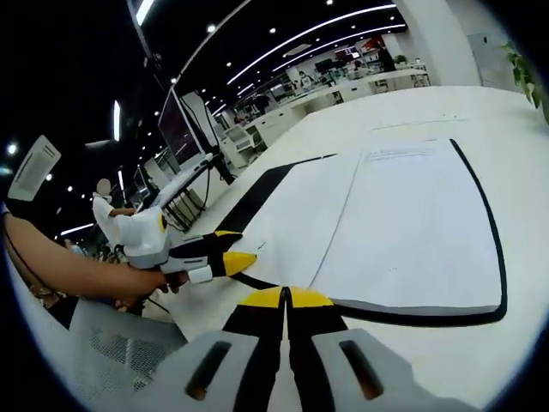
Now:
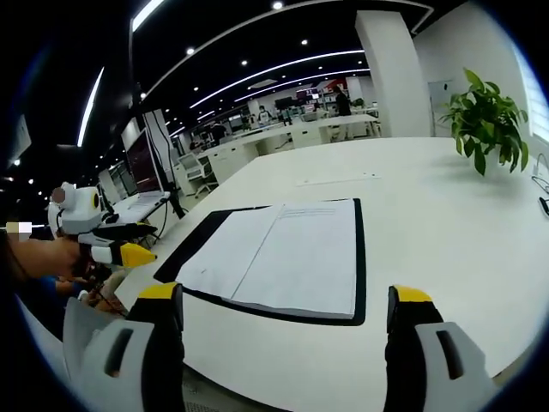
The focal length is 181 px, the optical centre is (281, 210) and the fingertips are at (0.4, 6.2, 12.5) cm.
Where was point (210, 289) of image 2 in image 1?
[273, 275]
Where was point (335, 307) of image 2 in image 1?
[480, 299]
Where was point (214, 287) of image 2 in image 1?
[280, 270]
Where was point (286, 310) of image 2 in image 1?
[410, 308]
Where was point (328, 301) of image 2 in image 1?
[471, 290]
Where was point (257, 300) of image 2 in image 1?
[360, 298]
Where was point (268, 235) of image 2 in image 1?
[354, 184]
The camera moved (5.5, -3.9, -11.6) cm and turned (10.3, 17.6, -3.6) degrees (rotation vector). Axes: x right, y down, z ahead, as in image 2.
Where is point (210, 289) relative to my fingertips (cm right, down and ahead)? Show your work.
Same point in image 1: (273, 275)
Lens distortion: too large to triangulate
Depth by eye ≈ 29.3 cm
Right of the camera ≈ -13.1 cm
Down from the camera ≈ 14.6 cm
Offset = (right, down, depth) − fingertips = (-13.1, 14.6, 29.3) − (0.4, 6.2, 12.5) = (-13.5, 8.4, 16.8) cm
Is that point where the fingertips would close? no
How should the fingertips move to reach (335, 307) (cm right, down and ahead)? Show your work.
Same point in image 1: (480, 299)
Lens distortion: too large to triangulate
Depth by eye ≈ 20.3 cm
Right of the camera ≈ 7.0 cm
Down from the camera ≈ 12.6 cm
Offset = (right, down, depth) − fingertips = (7.0, 12.6, 20.3) − (0.4, 6.2, 12.5) = (6.6, 6.4, 7.8) cm
Is that point where the fingertips would close? no
